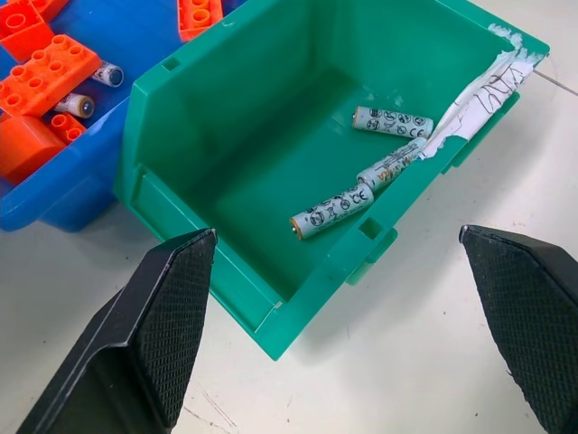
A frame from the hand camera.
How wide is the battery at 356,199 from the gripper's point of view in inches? 0.5 in
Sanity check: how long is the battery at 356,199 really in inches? 2.1 in
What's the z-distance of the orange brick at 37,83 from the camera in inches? 8.6 in
